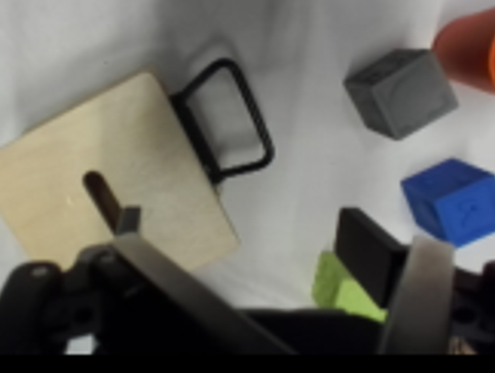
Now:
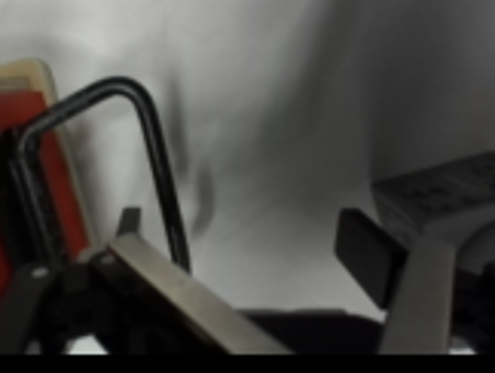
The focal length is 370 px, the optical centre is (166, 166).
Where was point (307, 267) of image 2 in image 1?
[322, 135]
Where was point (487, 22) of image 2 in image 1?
out of view
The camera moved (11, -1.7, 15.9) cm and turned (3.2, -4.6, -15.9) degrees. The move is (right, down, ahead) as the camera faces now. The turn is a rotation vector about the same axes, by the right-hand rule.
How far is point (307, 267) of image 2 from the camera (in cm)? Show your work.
Same point in image 1: (322, 135)
Lens distortion: small
Without the rotation = (322, 135) rotated by (-3.2, 4.6, 15.9) degrees = (358, 204)
Disparity in y = 204 - 267 = -63 px
Pixels from centre = 204 - 166 = 38 px
Depth = (focal length × move down - pixels from centre × move ahead) / disparity = (370 × (-1.7) - 38 × 15.9) / (-63) = (-629 - 604.2) / (-63) = -1233.2 / (-63) = 19.6 cm
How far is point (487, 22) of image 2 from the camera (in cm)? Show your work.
Same point in image 1: out of view, so can't triangulate
Depth by eye ≈ 16.3 cm
